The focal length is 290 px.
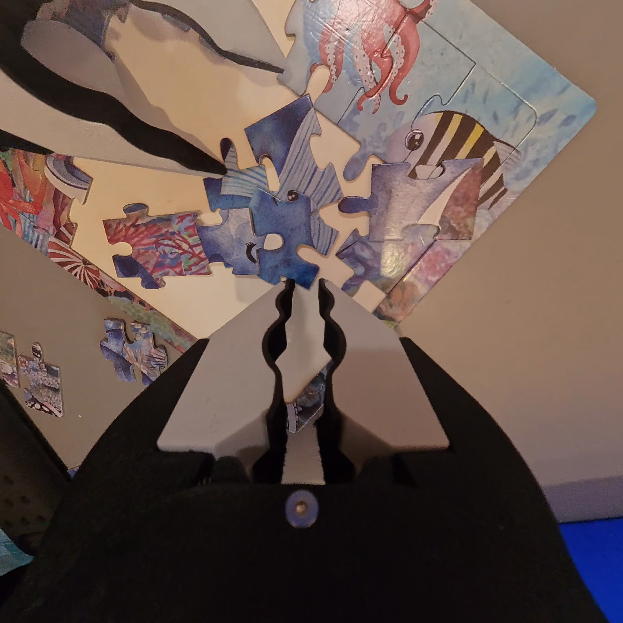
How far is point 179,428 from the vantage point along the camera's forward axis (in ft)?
0.216

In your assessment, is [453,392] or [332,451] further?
[332,451]

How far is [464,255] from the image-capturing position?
0.460ft

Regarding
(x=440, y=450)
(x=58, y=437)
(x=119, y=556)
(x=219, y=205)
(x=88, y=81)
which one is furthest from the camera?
(x=58, y=437)

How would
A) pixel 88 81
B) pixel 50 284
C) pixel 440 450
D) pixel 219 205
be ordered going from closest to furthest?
pixel 440 450 → pixel 88 81 → pixel 219 205 → pixel 50 284

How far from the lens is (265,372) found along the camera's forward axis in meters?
0.081

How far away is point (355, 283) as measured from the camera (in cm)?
15.3

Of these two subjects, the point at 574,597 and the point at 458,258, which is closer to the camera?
the point at 574,597

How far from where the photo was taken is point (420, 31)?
4.60 inches

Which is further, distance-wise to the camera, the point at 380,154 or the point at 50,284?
the point at 50,284

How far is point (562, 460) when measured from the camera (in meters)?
0.164

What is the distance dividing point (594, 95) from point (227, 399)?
17.5 cm

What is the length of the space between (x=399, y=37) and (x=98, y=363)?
0.825ft

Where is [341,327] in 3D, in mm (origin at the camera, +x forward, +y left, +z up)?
(99, -10, -6)

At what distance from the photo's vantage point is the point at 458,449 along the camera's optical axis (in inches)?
2.51

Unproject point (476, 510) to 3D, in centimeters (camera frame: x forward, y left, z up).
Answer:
(5.4, -3.0, -3.7)

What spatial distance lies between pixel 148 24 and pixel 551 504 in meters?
0.332

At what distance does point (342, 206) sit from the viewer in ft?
0.461

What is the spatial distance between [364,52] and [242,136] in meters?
0.064

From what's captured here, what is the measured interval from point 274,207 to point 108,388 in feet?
0.583

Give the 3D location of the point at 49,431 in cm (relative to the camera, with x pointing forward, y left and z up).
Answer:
(23.1, 21.4, -9.8)

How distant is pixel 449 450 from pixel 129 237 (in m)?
0.186

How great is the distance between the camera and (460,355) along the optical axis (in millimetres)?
155
